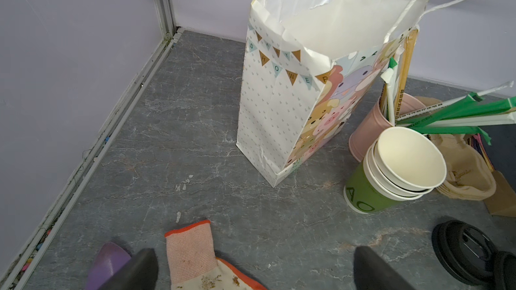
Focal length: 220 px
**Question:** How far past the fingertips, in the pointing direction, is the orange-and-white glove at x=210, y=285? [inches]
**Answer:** 5 inches more.

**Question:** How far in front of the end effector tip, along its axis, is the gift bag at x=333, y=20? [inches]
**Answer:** That'd be 14 inches.

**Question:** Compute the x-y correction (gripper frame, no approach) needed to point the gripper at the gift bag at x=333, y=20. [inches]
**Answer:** Aligning the claw with the gift bag at x=333, y=20 in the end effector's frame takes 6 inches to the right and 3 inches up.

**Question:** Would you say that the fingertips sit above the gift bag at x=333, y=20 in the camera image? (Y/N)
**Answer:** N.

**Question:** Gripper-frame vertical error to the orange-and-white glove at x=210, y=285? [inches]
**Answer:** It's 9 inches down in the gripper's frame.

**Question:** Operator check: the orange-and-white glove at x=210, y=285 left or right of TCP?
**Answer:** It's left for the orange-and-white glove at x=210, y=285.

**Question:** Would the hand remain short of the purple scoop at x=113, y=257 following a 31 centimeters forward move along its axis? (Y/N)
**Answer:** N

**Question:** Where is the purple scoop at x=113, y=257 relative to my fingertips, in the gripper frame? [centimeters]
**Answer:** Go 19 centimeters to the left, 20 centimeters down and 14 centimeters forward.

